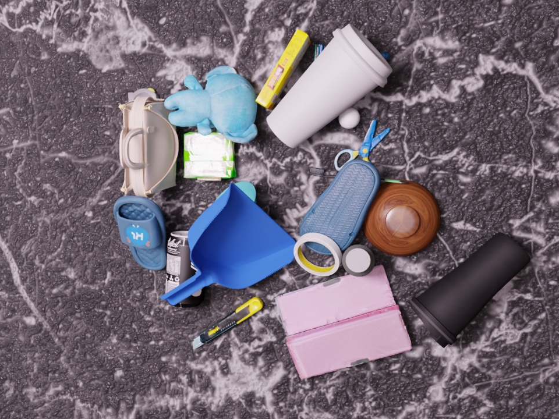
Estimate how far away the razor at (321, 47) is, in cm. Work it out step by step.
Edges: (313, 52), (389, 54)
Actual span parallel to the image plane ≈ 14.4 cm
Span in pixels = sqrt((389 - 313)^2 + (54 - 52)^2) = 76 px
Focal length ≈ 530 px
Distance = focal length * actual span / span in pixels = 530 * 14.4 / 76 = 100.4 cm
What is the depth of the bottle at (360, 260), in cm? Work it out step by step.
Edges: (342, 260), (375, 260)
Actual span parallel to the image plane ≈ 6.2 cm
Span in pixels = 375 - 342 = 33 px
Distance = focal length * actual span / span in pixels = 530 * 6.2 / 33 = 99.6 cm
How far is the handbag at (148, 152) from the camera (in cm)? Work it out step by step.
Edges: (148, 95), (147, 196)
Actual span parallel to the image plane ≈ 19.2 cm
Span in pixels = sqrt((148 - 147)^2 + (196 - 95)^2) = 101 px
Distance = focal length * actual span / span in pixels = 530 * 19.2 / 101 = 100.8 cm
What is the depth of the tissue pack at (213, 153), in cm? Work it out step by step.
Edges: (183, 156), (234, 156)
Actual span parallel to the image plane ≈ 10.4 cm
Span in pixels = 234 - 183 = 51 px
Distance = focal length * actual span / span in pixels = 530 * 10.4 / 51 = 108.1 cm
